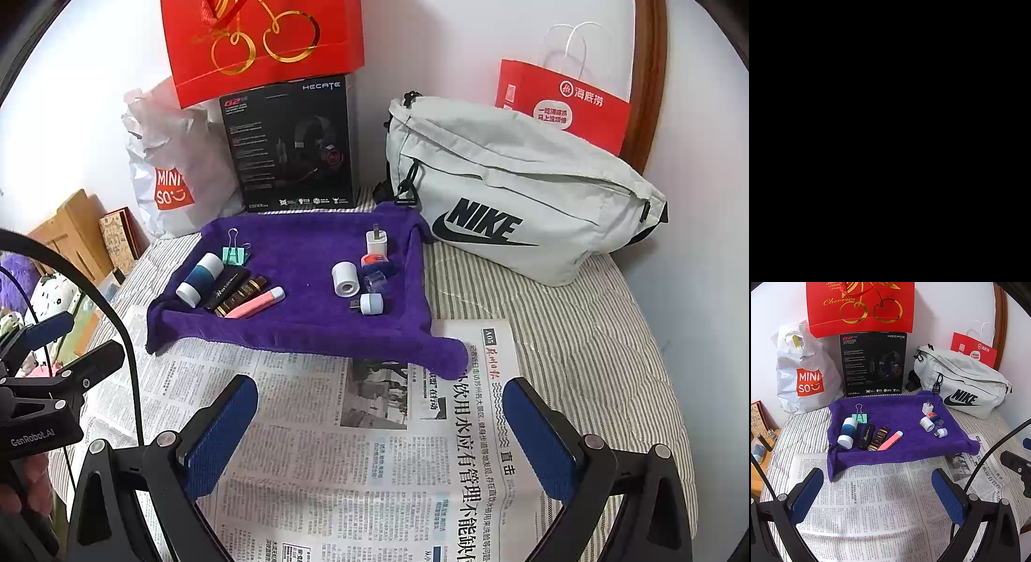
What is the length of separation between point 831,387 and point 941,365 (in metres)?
0.36

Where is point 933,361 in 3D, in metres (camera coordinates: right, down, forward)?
(0.141, -0.195, 0.382)

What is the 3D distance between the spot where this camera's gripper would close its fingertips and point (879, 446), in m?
0.17

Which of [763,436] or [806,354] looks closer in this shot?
[806,354]

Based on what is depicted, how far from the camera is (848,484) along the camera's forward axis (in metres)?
0.23

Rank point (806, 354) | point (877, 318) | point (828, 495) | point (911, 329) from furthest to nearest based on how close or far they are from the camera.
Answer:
1. point (911, 329)
2. point (877, 318)
3. point (806, 354)
4. point (828, 495)

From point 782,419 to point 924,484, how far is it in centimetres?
72.5

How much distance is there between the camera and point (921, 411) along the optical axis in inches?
16.52

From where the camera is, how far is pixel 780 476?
0.700 feet

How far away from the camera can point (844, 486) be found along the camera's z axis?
0.23 meters

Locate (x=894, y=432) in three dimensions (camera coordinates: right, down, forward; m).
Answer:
(0.010, 0.028, 0.341)

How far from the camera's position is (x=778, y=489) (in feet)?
0.61

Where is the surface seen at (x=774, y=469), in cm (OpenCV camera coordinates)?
(-29.5, 11.7, 22.0)

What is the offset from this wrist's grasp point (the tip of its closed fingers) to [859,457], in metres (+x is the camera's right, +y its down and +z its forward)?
(-0.049, 0.025, 0.123)

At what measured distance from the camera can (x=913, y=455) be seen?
274 millimetres

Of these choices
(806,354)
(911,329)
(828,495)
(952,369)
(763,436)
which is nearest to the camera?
(828,495)

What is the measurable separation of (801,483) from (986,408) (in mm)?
532

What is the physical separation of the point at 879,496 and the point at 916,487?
0.256 feet

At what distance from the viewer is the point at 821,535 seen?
0.468 feet

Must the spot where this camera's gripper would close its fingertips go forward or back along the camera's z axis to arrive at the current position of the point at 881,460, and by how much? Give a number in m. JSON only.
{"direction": "forward", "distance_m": 0.140}

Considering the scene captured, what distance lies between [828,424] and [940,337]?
556 millimetres

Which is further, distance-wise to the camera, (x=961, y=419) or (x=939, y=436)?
(x=961, y=419)

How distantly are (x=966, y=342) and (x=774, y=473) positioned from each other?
0.76 m

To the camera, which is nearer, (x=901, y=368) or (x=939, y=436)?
(x=939, y=436)

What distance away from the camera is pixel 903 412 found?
0.41 m

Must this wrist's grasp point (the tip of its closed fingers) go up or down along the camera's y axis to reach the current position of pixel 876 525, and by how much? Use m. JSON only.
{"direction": "down", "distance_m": 0.131}

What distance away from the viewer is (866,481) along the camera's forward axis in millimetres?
241
